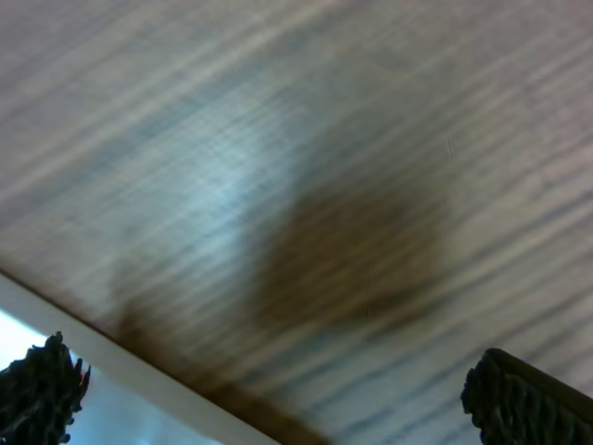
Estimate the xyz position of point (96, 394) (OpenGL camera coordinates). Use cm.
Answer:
(-5.4, -4.6, -10.6)

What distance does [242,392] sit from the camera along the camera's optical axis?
12.7 cm

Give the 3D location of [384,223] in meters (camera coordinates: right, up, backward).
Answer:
(0.028, 0.000, -0.127)

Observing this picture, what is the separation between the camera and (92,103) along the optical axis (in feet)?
0.412

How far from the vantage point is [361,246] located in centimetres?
12.7

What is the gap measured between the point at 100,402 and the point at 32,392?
0.116 ft

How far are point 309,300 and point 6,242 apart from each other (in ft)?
0.325

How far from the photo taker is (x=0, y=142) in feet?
0.412

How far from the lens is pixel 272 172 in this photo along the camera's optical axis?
0.127 meters

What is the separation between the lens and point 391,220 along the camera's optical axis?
12.7 cm

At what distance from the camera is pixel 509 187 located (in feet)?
0.419

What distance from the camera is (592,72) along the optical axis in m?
0.128

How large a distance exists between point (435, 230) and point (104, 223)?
10.5 cm

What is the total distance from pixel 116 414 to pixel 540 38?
0.550 feet

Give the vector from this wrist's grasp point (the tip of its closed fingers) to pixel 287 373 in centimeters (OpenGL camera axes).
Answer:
(0.0, -1.3, -3.2)

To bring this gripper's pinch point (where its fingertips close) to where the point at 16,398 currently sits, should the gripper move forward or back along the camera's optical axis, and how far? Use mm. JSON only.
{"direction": "back", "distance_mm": 25}

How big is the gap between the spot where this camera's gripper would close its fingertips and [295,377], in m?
0.035

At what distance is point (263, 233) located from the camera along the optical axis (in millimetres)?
127

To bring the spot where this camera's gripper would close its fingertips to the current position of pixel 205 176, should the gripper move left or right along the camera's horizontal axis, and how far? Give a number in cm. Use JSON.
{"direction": "left", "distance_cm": 2.6}

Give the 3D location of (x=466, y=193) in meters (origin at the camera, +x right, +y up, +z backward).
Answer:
(0.053, 0.009, -0.128)

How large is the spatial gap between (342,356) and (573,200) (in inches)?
3.47

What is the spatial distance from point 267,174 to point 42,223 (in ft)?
0.243
